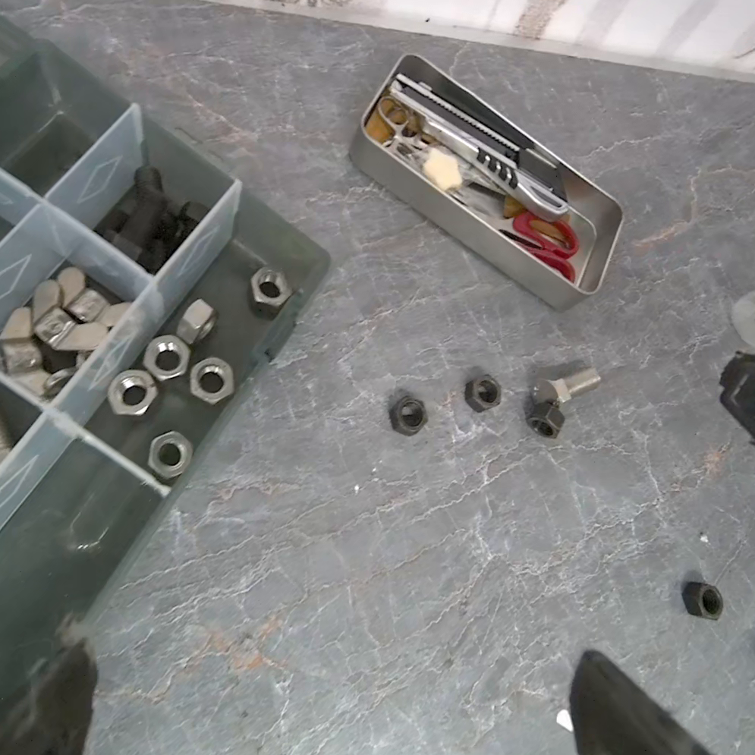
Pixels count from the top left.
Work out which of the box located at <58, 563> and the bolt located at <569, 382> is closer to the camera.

The box

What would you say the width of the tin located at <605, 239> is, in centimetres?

About 9.9 cm

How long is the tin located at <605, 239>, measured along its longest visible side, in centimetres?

About 20.7 cm

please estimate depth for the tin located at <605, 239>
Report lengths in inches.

About 15.1 in

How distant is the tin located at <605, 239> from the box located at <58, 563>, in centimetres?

About 41.2 cm

